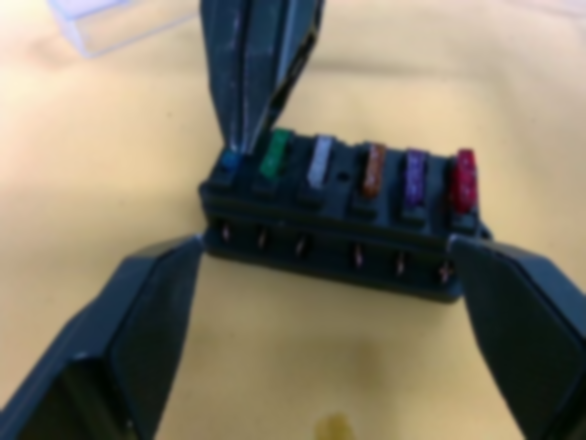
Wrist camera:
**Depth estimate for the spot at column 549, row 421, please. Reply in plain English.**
The distance from the camera to the spot at column 549, row 421 comes out to 6.2 centimetres.

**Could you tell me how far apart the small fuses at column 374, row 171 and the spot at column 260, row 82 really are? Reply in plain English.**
Taking depth into account, the small fuses at column 374, row 171 and the spot at column 260, row 82 are 4.5 centimetres apart.

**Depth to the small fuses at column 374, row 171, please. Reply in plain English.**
In camera coordinates, the small fuses at column 374, row 171 have a depth of 11.6 centimetres.

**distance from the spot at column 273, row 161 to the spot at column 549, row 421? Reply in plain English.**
Measured point to point, the spot at column 273, row 161 and the spot at column 549, row 421 are 9.3 centimetres apart.

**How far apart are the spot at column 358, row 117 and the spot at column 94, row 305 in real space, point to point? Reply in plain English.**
The distance from the spot at column 358, row 117 to the spot at column 94, row 305 is 14.8 centimetres.

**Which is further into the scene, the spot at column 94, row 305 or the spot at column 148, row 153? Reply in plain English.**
Seen from the camera, of the spot at column 94, row 305 and the spot at column 148, row 153 the further one is the spot at column 148, row 153.

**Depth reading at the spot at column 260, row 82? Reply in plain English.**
The distance from the camera to the spot at column 260, row 82 is 10.4 centimetres.

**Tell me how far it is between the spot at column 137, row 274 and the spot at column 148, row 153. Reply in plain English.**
Taking depth into account, the spot at column 137, row 274 and the spot at column 148, row 153 are 10.6 centimetres apart.

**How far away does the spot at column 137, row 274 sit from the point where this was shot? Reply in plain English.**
The distance from the camera to the spot at column 137, row 274 is 7.1 centimetres.

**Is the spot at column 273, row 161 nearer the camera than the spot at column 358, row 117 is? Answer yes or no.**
yes

